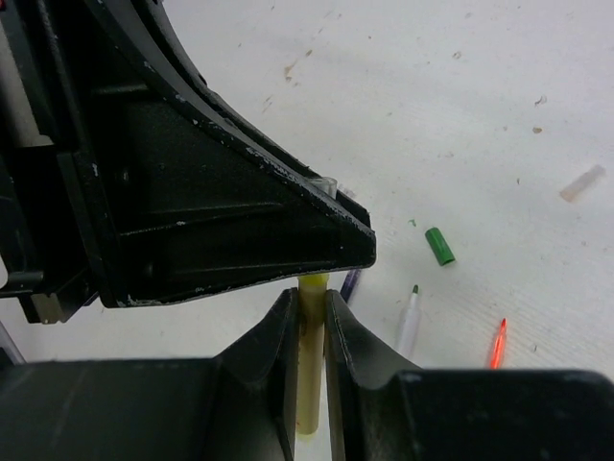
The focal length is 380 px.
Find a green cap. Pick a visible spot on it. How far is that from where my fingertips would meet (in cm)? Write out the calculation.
Where the fingertips would meet: pixel (311, 282), depth: about 14.9 cm
Green cap: pixel (444, 254), depth: about 29.8 cm
Forward = object depth - fingertip depth = 29.8 - 14.9 = 14.9 cm
Right of the fingertips: about 10.4 cm
Down from the fingertips: about -0.3 cm
Straight-line distance = sqrt(forward^2 + right^2 + down^2) = sqrt(14.9^2 + 10.4^2 + (-0.3)^2) = 18.2 cm
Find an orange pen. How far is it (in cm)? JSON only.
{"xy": [500, 343], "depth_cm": 27.1}
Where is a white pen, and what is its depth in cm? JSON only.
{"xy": [410, 314], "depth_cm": 29.6}
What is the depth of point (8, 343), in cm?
47.6
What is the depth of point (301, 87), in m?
0.416
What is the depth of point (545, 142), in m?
0.303
